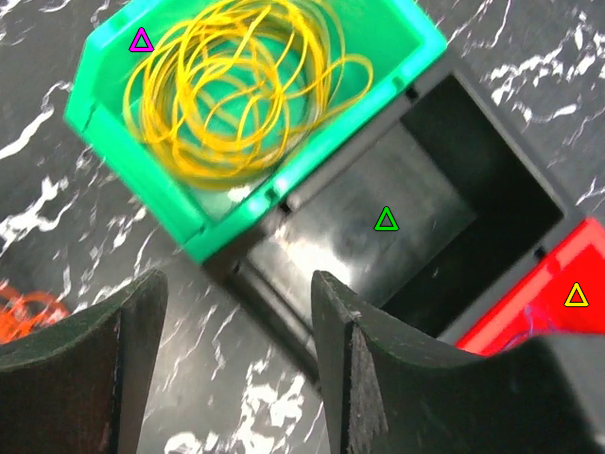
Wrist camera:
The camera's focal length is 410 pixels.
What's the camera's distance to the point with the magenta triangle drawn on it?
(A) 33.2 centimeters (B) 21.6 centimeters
B
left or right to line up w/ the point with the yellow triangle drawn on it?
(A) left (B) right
B
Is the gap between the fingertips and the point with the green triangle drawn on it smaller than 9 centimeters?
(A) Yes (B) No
B
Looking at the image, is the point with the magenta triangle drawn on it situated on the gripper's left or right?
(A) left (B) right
A
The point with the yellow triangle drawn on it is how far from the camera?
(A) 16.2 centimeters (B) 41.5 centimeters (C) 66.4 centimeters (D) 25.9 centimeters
D
